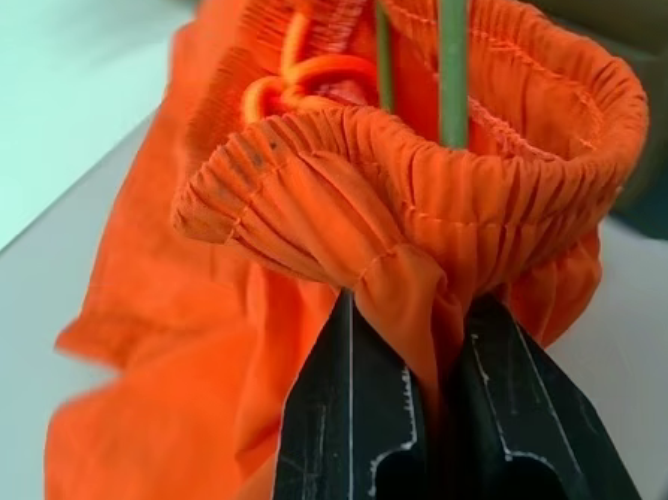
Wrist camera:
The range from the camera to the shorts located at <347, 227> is 7.3 centimeters.
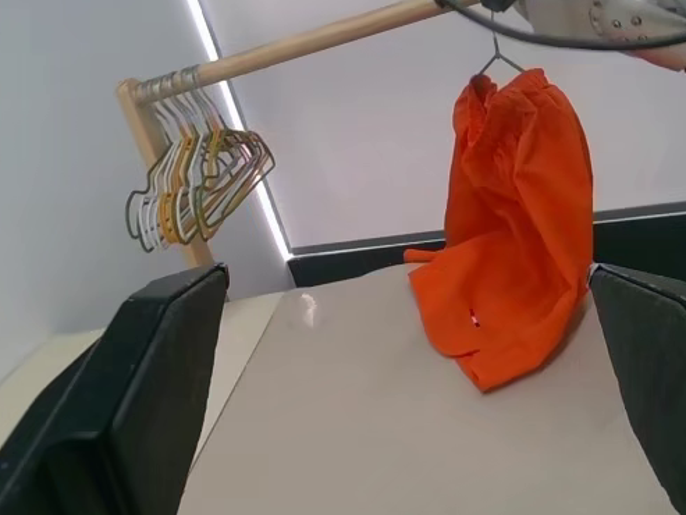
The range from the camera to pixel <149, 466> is 6.9 centimeters.
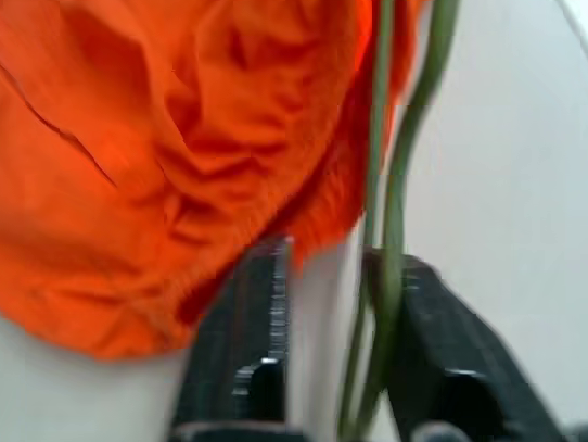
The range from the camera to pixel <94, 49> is 15.5 centimeters.
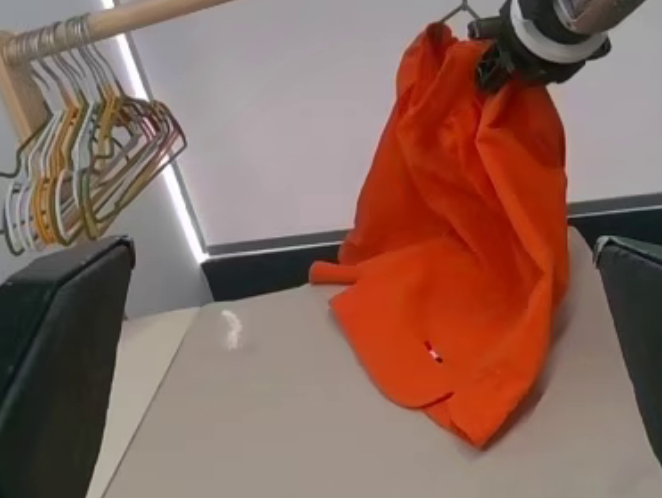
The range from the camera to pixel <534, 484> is 38.9 centimeters.
